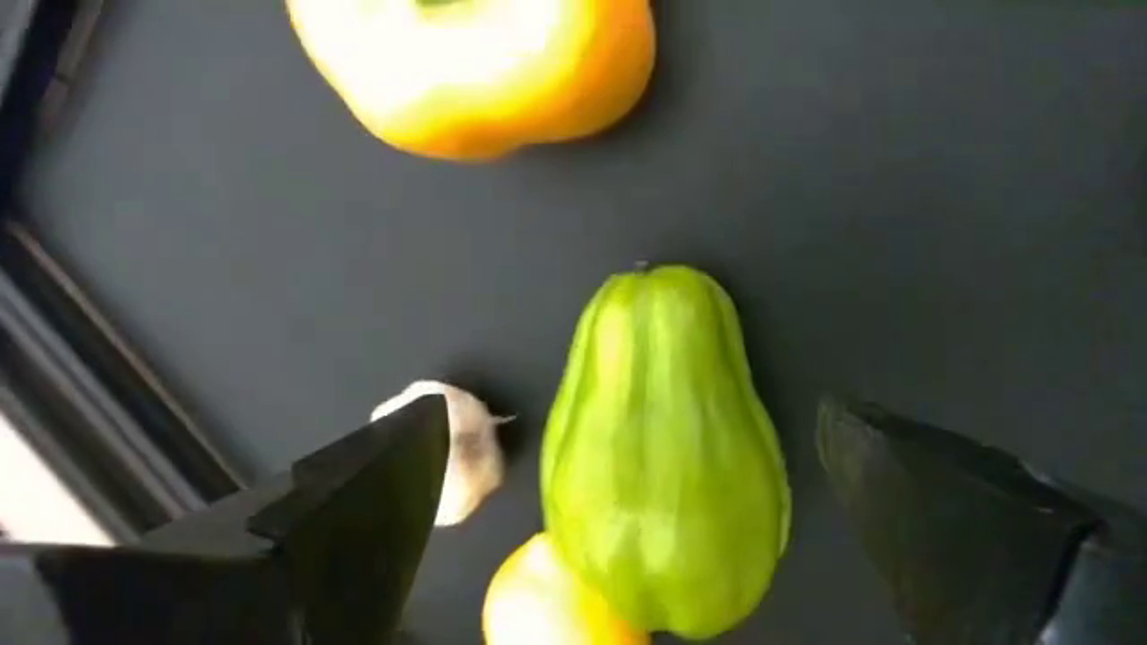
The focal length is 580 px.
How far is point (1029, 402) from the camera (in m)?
0.161
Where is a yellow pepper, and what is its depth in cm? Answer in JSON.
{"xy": [477, 65], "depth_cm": 11.1}
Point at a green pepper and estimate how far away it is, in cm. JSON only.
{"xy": [664, 447], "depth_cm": 14.5}
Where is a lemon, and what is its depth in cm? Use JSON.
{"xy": [536, 601], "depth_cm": 18.3}
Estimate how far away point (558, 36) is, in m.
0.110
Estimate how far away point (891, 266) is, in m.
0.163
